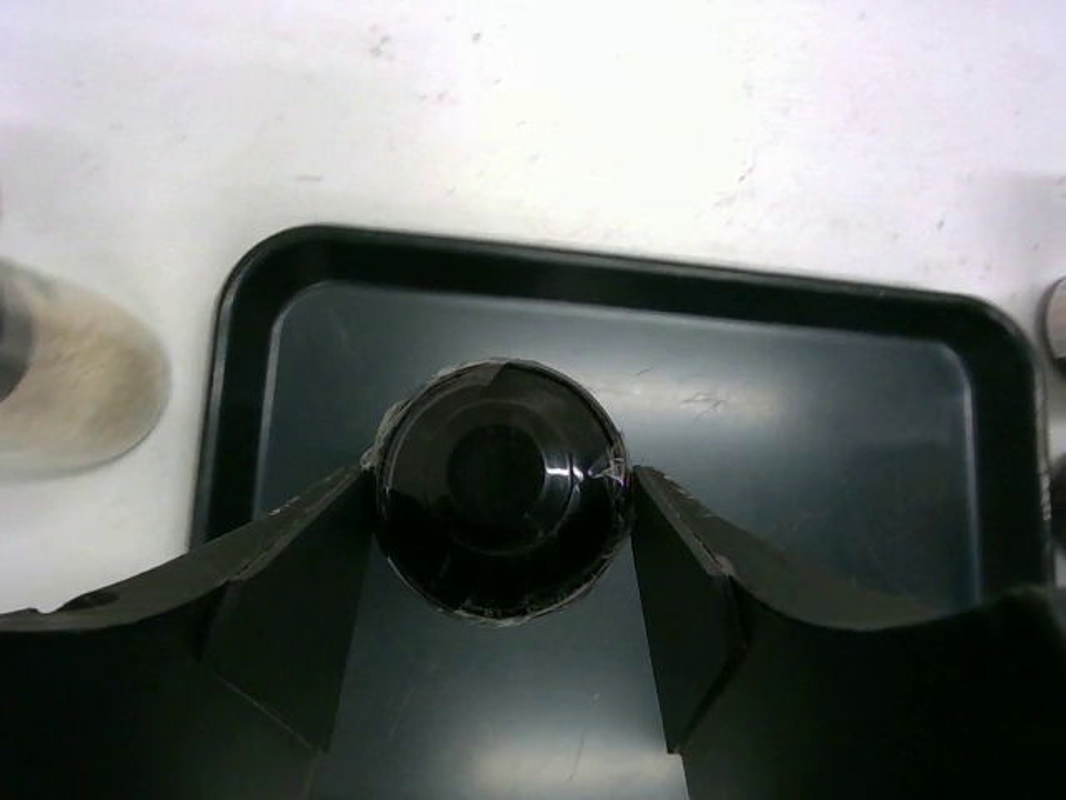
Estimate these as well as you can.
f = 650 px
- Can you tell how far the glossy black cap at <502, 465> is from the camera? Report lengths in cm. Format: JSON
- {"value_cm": 13.0}
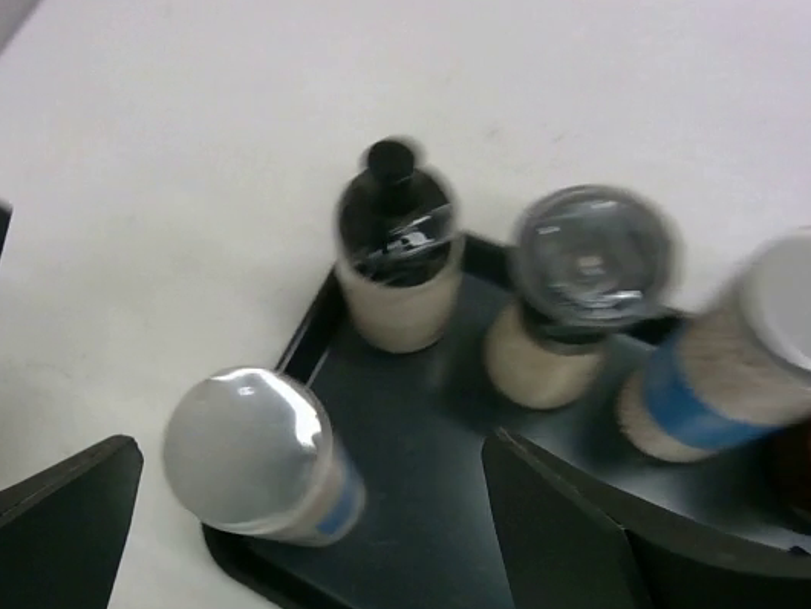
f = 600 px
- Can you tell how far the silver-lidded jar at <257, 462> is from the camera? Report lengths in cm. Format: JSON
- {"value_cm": 20.4}
